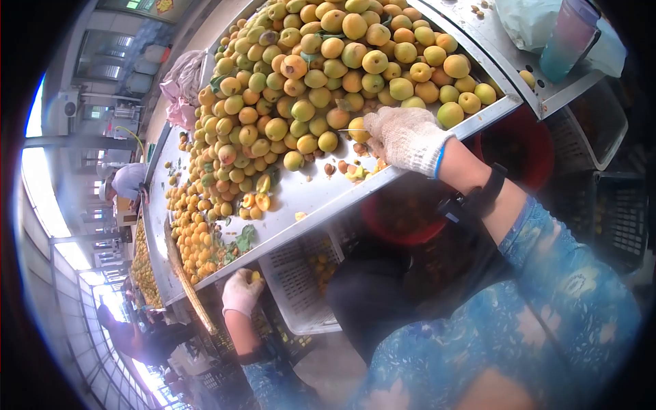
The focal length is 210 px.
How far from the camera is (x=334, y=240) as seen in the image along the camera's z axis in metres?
0.582

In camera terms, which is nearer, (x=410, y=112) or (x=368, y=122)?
(x=410, y=112)

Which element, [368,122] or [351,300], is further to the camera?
[351,300]

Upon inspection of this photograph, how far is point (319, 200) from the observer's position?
46.1 centimetres

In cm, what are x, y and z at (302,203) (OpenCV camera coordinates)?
(-9.0, 0.3, 47.9)

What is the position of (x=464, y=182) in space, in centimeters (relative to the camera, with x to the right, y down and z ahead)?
(14.3, -2.3, 21.9)

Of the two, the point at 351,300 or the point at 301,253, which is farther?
the point at 301,253

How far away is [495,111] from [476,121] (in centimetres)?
4.2

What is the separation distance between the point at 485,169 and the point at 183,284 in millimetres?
1097

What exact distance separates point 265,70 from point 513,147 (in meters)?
0.736

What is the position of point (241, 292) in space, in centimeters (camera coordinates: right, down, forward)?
(-19.3, 17.3, 34.3)

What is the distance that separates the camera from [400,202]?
619 mm

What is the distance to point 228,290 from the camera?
0.354m

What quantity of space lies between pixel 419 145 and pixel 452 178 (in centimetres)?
5.6

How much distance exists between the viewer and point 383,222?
0.638m

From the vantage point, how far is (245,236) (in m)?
0.555

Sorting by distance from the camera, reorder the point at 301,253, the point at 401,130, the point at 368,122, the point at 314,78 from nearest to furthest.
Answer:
the point at 401,130
the point at 368,122
the point at 314,78
the point at 301,253

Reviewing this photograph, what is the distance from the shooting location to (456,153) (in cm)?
21.9

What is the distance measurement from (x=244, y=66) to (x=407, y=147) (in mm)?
424

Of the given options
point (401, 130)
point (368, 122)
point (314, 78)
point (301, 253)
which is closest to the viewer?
point (401, 130)

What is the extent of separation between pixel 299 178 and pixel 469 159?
367 millimetres

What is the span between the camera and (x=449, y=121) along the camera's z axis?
0.301m

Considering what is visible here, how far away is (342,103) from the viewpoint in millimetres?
384
